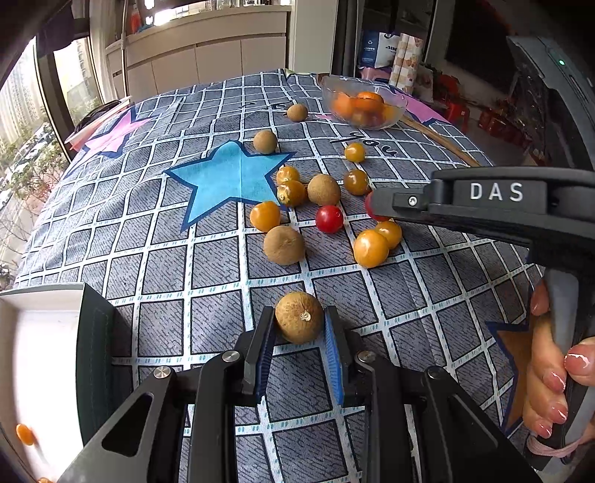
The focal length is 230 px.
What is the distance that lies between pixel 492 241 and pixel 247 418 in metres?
0.26

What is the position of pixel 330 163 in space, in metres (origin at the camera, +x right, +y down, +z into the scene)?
(0.031, -0.091, 0.216)

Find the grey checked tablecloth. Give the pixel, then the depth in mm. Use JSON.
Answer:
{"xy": [409, 296], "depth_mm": 140}

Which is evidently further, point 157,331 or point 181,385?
point 157,331

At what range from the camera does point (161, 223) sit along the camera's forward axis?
0.540ft

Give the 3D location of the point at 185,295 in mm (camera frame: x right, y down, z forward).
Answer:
(-74, 27, 133)

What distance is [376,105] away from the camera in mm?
234

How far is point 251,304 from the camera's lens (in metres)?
0.13

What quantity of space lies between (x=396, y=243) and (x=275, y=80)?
0.43m

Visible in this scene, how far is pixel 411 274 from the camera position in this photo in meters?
0.15

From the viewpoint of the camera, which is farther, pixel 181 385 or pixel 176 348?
pixel 176 348

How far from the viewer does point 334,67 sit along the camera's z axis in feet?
3.79

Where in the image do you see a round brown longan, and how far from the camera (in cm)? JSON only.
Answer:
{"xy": [299, 321], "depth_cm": 10.6}

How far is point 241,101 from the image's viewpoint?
319mm

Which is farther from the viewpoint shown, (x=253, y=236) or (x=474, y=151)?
(x=474, y=151)

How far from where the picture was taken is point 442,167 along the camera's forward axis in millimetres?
239

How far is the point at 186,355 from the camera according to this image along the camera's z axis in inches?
4.39

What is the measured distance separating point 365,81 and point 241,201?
0.49m

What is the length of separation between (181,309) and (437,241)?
0.20 metres
